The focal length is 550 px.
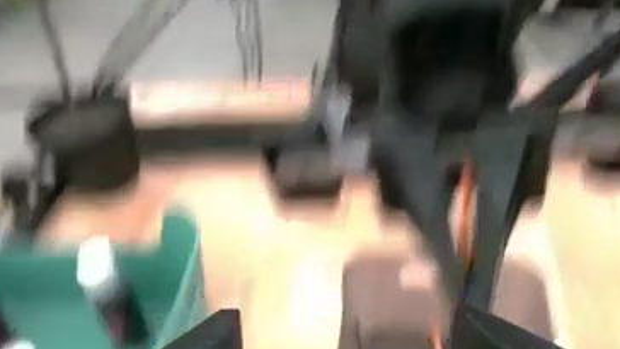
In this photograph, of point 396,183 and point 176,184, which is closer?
point 396,183

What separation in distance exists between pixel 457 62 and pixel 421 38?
23mm

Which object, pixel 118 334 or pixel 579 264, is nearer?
pixel 118 334

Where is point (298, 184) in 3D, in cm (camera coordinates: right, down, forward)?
(-0.6, 0.6, 27.3)

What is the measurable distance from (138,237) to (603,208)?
1.542 ft

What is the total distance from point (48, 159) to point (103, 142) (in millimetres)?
67

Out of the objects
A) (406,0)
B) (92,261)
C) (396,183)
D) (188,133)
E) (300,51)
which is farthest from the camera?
(300,51)

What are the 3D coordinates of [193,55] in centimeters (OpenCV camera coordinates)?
(-62.7, -63.1, 300.3)

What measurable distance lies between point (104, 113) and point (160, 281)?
247mm

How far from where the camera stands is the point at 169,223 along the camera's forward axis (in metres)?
0.426

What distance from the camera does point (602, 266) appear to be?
0.480 metres

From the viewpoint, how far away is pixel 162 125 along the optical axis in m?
0.742

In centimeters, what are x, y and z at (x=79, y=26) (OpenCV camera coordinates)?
(-147.2, -93.7, 355.1)

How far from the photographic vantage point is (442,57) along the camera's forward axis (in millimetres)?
242

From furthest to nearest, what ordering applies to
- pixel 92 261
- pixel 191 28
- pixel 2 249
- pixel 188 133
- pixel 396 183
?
pixel 191 28, pixel 188 133, pixel 2 249, pixel 92 261, pixel 396 183

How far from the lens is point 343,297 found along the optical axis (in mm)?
400

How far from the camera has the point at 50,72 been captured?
3065mm

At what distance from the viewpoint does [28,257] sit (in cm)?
47.0

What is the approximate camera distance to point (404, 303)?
0.433m

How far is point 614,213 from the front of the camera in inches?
20.92

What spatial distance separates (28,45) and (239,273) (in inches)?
136.39

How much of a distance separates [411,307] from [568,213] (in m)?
0.210

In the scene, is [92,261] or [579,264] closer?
[92,261]
